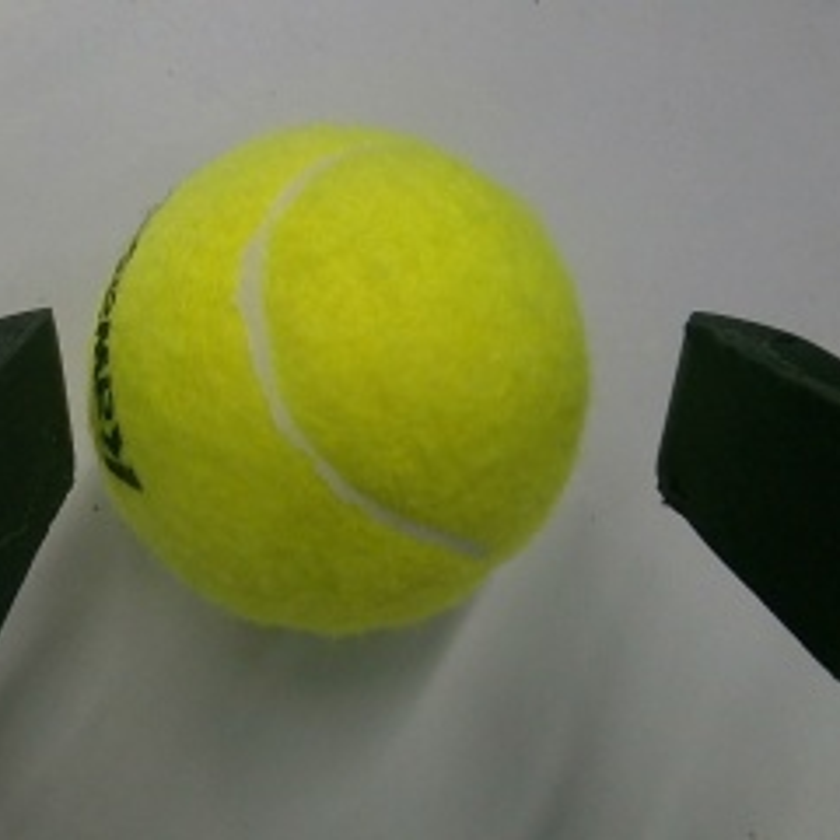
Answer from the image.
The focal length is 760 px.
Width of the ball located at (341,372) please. 2.3 in
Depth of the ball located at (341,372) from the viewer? 3.0 in
